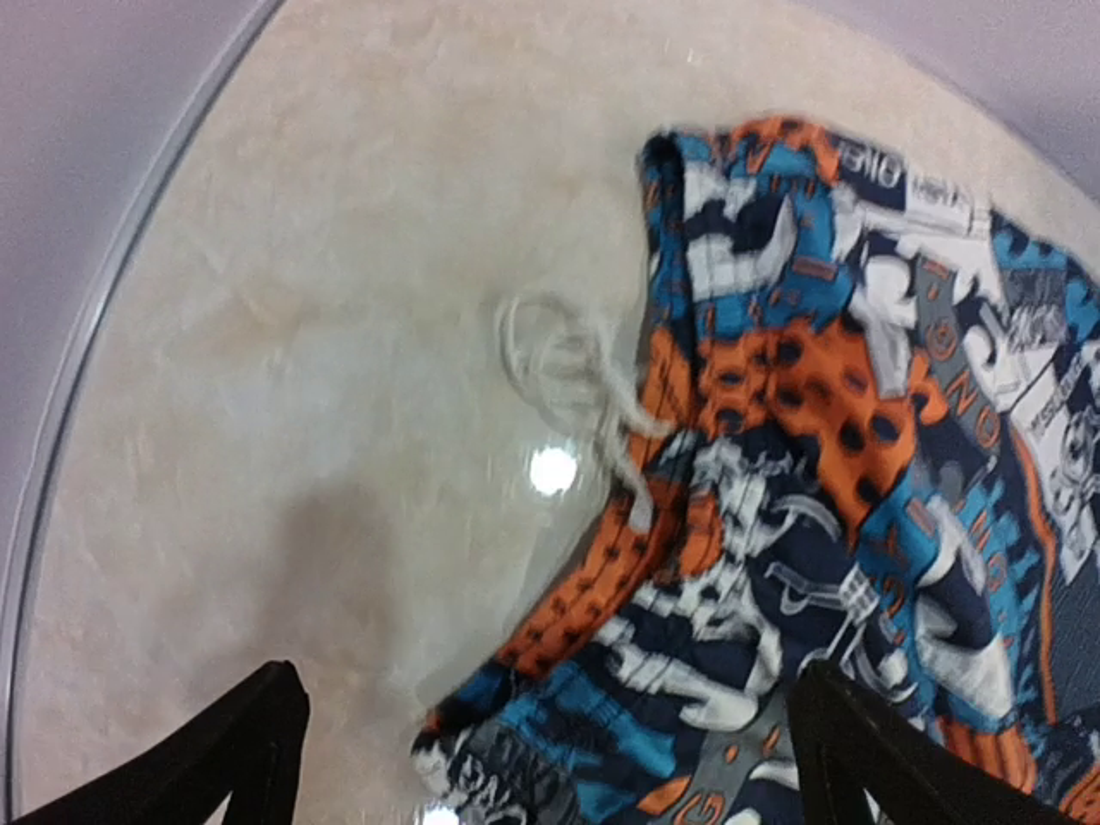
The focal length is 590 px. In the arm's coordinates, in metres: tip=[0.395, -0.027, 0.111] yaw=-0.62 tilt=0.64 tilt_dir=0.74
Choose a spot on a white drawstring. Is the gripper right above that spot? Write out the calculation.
White drawstring: pixel (568, 377)
Going straight down, the gripper lands at: (500, 610)
Error right in the picture ≈ 0.024 m
Error up in the picture ≈ 0.086 m
Picture right, in the arm's axes = (cos(yaw), sin(yaw)) = (cos(-0.62), sin(-0.62)) = (0.814, -0.581)
Picture up, in the arm's axes = (-sin(yaw), cos(yaw)) = (0.581, 0.814)
Move = error right × picture right + error up × picture up = 0.024 × (0.814, -0.581) + 0.086 × (0.581, 0.814) = (0.070, 0.056) m
Target = tip + move = (0.395, -0.027) + (0.070, 0.056) = (0.465, 0.029) m
Length of the move = √(0.070² + 0.056²) = 0.090 m
Lined up (within 0.02 m)? 0.090 ≥ 0.02, so no
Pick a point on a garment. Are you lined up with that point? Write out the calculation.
Garment: pixel (872, 377)
Going straight down, the gripper lands at: (500, 610)
Error right in the picture ≈ 0.123 m
Error up in the picture ≈ 0.078 m
Picture right, in the arm's axes = (cos(yaw), sin(yaw)) = (cos(-0.62), sin(-0.62)) = (0.814, -0.581)
Picture up, in the arm's axes = (-sin(yaw), cos(yaw)) = (0.581, 0.814)
Move = error right × picture right + error up × picture up = 0.123 × (0.814, -0.581) + 0.078 × (0.581, 0.814) = (0.145, -0.008) m
Target = tip + move = (0.395, -0.027) + (0.145, -0.008) = (0.540, -0.035) m
Length of the move = √(0.145² + (-0.008)²) = 0.145 m
Lined up (within 0.02 m)? 0.145 ≥ 0.02, so no
